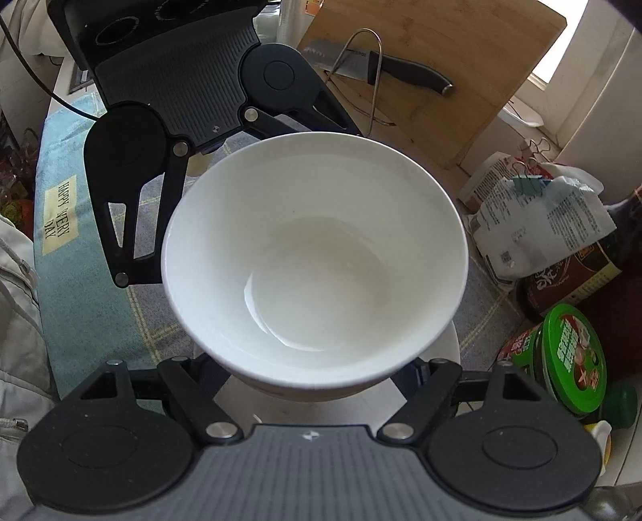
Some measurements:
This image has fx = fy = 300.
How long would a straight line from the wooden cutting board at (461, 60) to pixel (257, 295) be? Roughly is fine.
approx. 33 centimeters
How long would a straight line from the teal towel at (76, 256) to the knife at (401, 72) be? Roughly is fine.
approx. 41 centimeters
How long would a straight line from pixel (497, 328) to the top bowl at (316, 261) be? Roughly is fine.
approx. 23 centimeters
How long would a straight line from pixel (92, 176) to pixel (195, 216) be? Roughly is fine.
approx. 6 centimeters
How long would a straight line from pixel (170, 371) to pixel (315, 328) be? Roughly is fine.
approx. 6 centimeters
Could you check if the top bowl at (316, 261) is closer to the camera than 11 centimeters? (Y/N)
N
